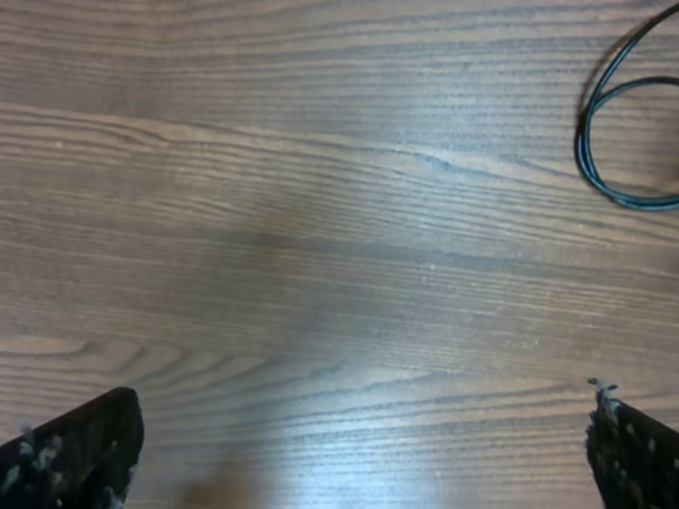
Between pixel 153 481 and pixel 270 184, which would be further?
pixel 153 481

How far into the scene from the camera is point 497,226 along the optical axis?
32.4 cm

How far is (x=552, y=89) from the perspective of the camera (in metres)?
0.31

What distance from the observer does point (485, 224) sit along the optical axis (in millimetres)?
324

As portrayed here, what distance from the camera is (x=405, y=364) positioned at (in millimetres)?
339

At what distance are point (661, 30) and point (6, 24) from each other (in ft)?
1.46

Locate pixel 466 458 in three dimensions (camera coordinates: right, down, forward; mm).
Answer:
(98, 158, 348)

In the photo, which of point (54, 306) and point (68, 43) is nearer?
point (68, 43)

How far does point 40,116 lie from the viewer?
325 mm

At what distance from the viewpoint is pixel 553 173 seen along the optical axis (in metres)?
0.32

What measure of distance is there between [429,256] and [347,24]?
16.9cm

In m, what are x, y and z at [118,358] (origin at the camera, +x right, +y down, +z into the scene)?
(-0.161, 0.076, 0.345)

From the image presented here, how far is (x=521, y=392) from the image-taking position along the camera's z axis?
0.34 meters

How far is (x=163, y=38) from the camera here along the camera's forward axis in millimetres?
316

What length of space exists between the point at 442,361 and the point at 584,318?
11.2cm

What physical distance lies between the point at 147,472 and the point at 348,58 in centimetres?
33.8

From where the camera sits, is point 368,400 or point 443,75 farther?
point 368,400

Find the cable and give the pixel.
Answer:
(654,142)
